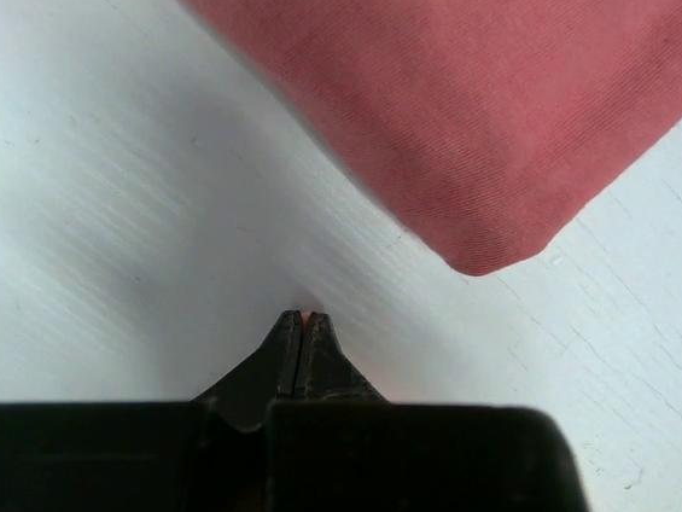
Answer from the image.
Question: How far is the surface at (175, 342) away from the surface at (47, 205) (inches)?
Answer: 2.1

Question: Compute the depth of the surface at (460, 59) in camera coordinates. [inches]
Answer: 3.5

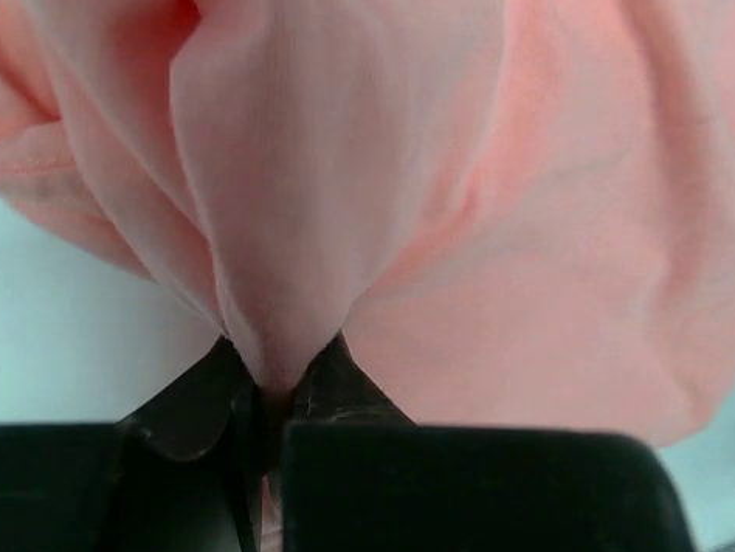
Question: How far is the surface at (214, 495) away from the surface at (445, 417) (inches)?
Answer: 6.2

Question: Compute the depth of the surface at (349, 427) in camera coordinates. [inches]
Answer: 1.4

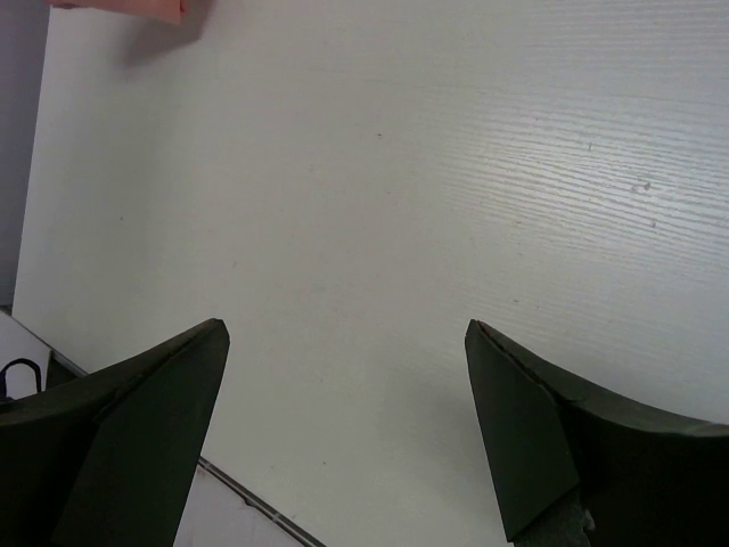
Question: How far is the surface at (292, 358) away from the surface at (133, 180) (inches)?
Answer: 11.9

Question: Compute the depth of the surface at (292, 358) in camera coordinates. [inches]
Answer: 15.6

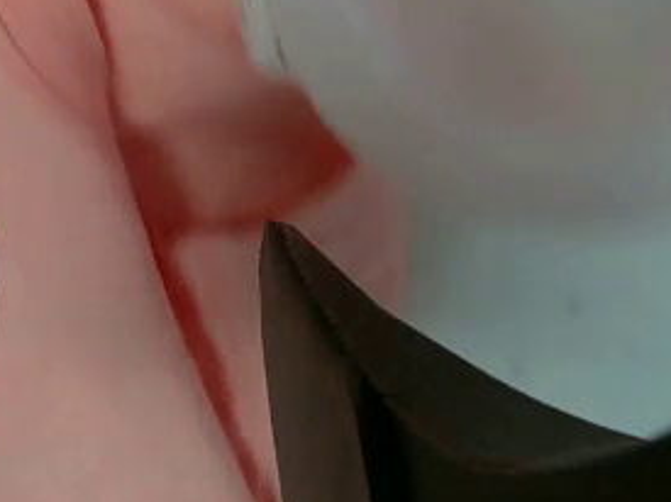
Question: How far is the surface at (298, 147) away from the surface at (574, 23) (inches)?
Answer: 2.7

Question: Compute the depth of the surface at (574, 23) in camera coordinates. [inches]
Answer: 8.6

